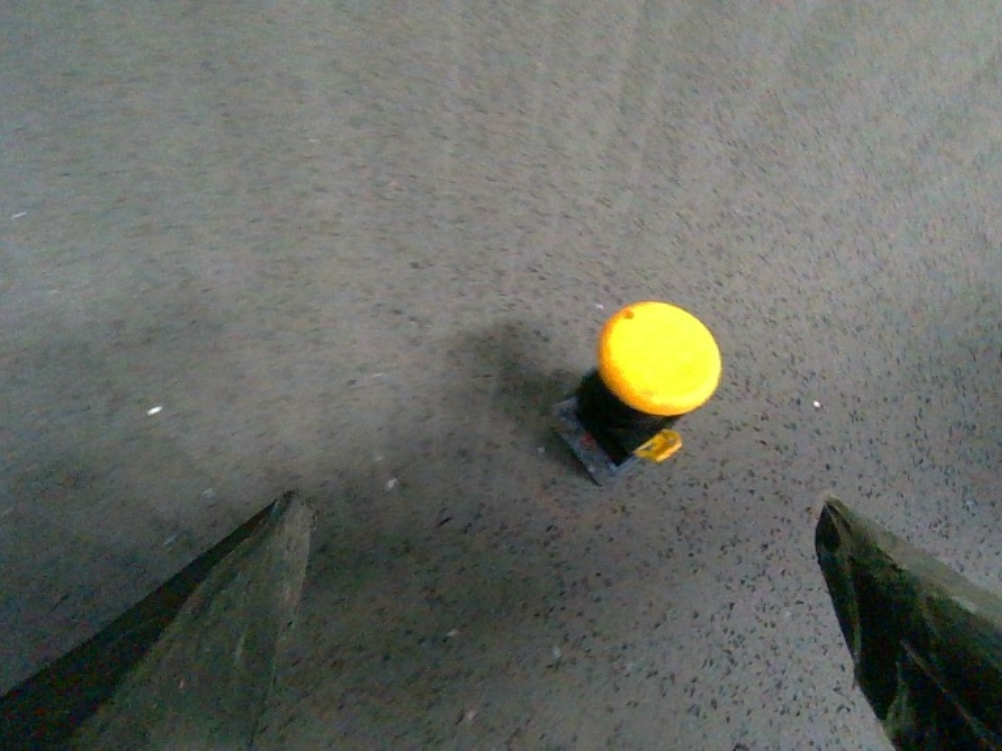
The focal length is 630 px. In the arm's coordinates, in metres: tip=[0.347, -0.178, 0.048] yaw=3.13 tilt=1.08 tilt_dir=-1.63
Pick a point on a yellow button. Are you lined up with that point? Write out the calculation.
Yellow button: pixel (659, 355)
Spot straight below the gripper: (490, 641)
Gap right in the image: about 0.040 m
Gap up in the image: about 0.064 m
Image right, in the arm's axes = (cos(yaw), sin(yaw)) = (cos(3.13), sin(3.13)) = (-1.000, 0.012)
Image up, in the arm's axes = (-sin(yaw), cos(yaw)) = (-0.012, -1.000)
Move = gap right * image right + gap up * image up = 0.040 * (-1.000, 0.012) + 0.064 * (-0.012, -1.000) = (-0.041, -0.064) m
Target = tip + move = (0.347, -0.178) + (-0.041, -0.064) = (0.306, -0.242) m
Length of the move = sqrt((-0.041)^2 + (-0.064)^2) = 0.076 m
Lined up (within 0.02 m)? 0.076 >= 0.02, so no
